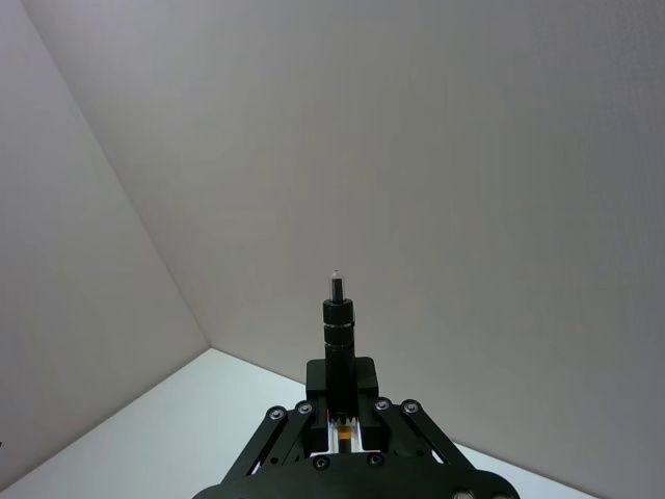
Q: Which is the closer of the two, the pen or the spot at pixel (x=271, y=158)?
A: The pen
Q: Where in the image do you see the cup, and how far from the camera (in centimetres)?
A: I don't see the cup anywhere in the frame.
